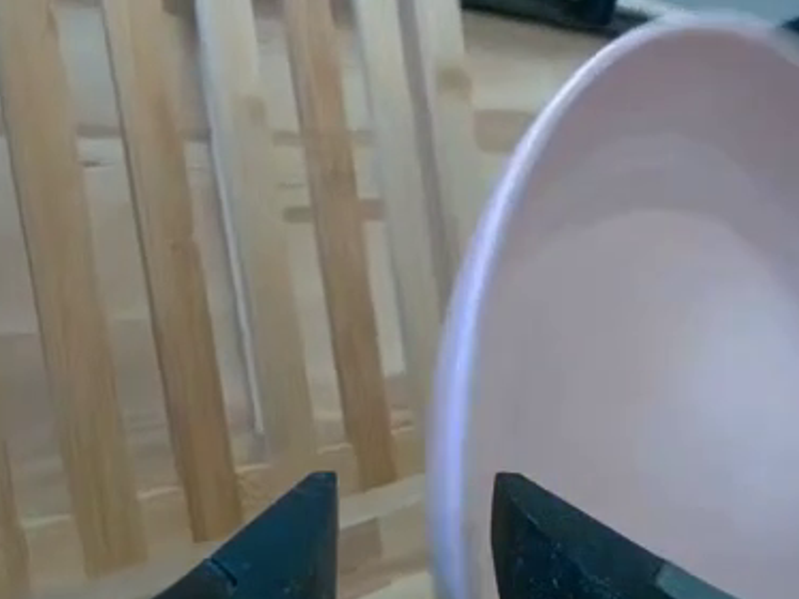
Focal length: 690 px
Counting only the direction the gripper points, the plate at (706,364) is ahead of the jaw tips by seven centimetres.
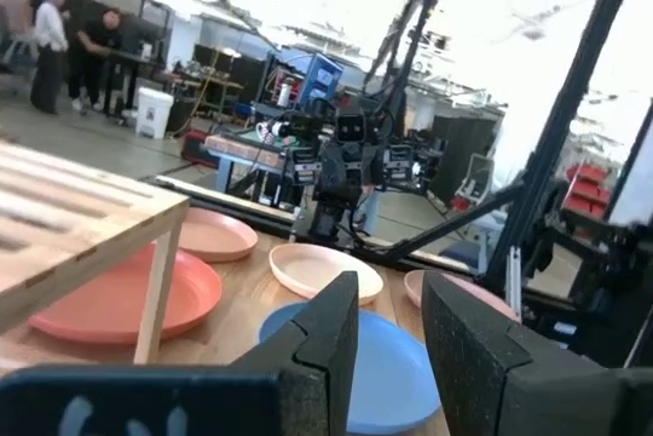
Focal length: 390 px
Counting only the direction the gripper points, the terracotta red plate at (94,316) is ahead of the jaw tips by twenty-three centimetres.
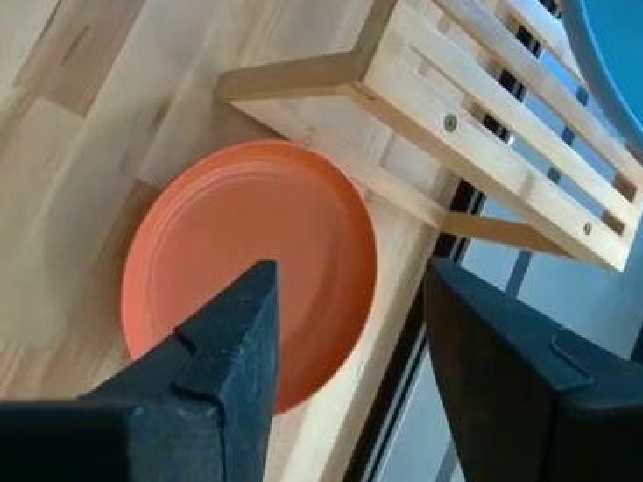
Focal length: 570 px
Counting only the direction the gripper points, the terracotta red plate at (265,204) is ahead of the jaw tips by twenty-eight centimetres.
